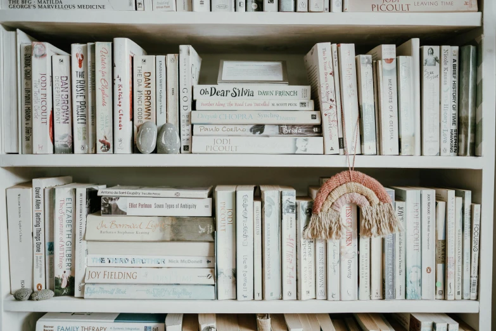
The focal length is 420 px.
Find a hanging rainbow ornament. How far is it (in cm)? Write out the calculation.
Position in the image: (351, 194)
Opposite edges: (312, 210), (392, 205)
Size in the image = sqrt((392 - 312)**2 + (210 - 205)**2) = 80 px
Physical size ~ 14.0 cm
Distance = focal length * physical size / size in the image = 420 * 14.0 / 80 = 73.5 cm
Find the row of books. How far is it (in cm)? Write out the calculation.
Position in the image: (350, 257)
Opposite edges: (217, 247), (477, 249)
Size in the image = sqrt((477 - 217)**2 + (249 - 247)**2) = 260 px
Physical size ~ 46.5 cm
Distance = focal length * physical size / size in the image = 420 * 46.5 / 260 = 75.1 cm
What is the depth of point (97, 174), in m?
0.937
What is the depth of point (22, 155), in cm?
73.8
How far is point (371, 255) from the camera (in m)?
0.760
